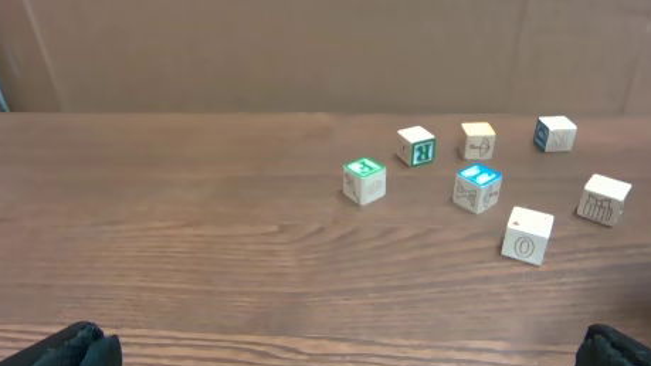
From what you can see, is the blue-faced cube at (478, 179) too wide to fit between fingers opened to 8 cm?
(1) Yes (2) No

2

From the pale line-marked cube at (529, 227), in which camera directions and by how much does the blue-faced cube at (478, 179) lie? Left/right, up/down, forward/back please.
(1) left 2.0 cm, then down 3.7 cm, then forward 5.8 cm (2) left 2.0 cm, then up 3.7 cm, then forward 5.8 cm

2

